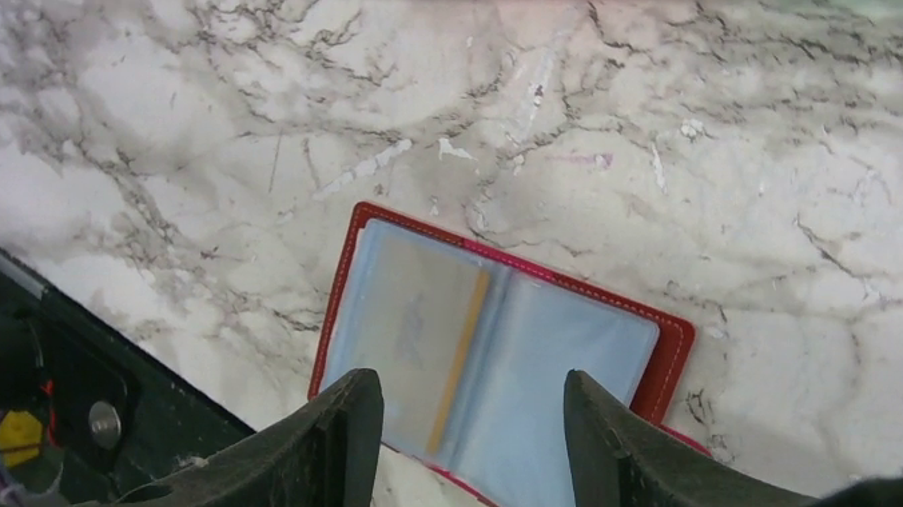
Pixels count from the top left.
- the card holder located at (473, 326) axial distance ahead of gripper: 7.0 centimeters.
